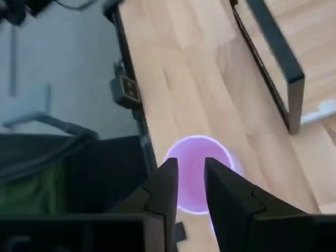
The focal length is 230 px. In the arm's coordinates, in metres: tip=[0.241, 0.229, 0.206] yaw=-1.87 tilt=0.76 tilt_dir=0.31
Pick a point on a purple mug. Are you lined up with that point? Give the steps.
Purple mug: pixel (195, 165)
Spot straight below the gripper: (261, 178)
Offset right in the image ≈ -0.087 m
Offset up in the image ≈ 0.019 m
Image right, in the arm's axes = (cos(yaw), sin(yaw)) = (cos(-1.87), sin(-1.87)) = (-0.295, -0.956)
Image up, in the arm's axes = (-sin(yaw), cos(yaw)) = (0.956, -0.295)
Move = offset right * image right + offset up * image up = -0.087 * (-0.295, -0.956) + 0.019 * (0.956, -0.295) = (0.044, 0.078) m
New position = tip + move = (0.241, 0.229) + (0.044, 0.078) = (0.285, 0.307) m
Length of the move = sqrt(0.044^2 + 0.078^2) = 0.090 m
Lined up (within 0.02 m)? 0.090 >= 0.02, so no
